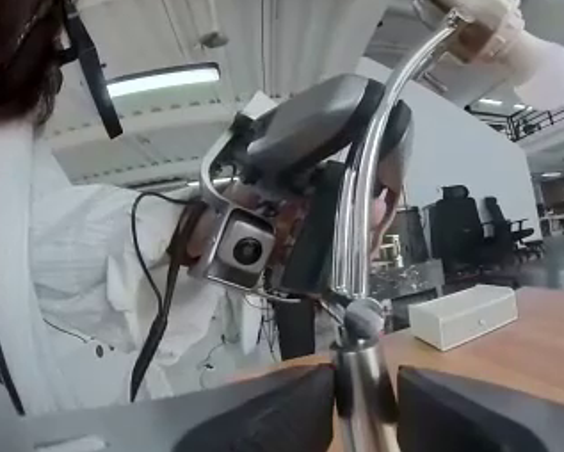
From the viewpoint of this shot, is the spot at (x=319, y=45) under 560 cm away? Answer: Yes.
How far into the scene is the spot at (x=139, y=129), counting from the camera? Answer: 323 cm.
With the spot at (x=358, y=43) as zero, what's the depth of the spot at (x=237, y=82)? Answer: 89 cm.
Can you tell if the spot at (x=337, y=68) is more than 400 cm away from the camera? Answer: No.
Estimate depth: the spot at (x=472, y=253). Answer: 226 cm.
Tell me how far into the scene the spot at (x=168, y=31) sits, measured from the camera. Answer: 195 cm.
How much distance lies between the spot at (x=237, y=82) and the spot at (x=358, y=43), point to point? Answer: 139 cm.
